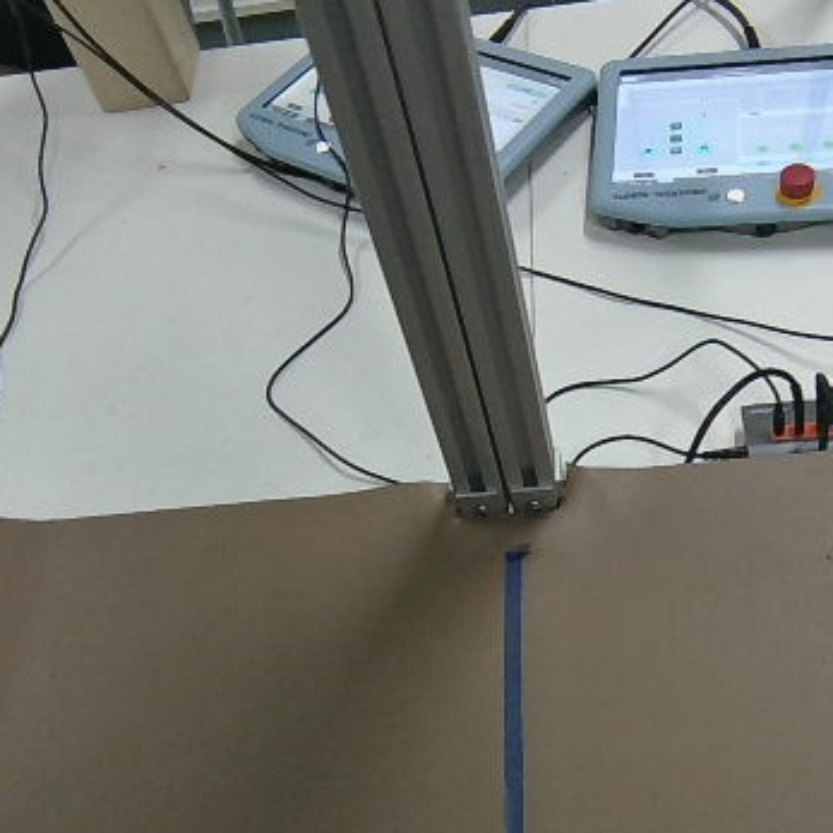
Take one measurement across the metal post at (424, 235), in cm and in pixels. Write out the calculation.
Physical size ≈ 6.1 cm
Endpoints: (377, 251), (502, 210)
Apparent size = sqrt((502 - 377)^2 + (251 - 210)^2) = 132 px
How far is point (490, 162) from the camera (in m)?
0.486
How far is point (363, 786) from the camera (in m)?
0.573
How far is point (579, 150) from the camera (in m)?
1.014
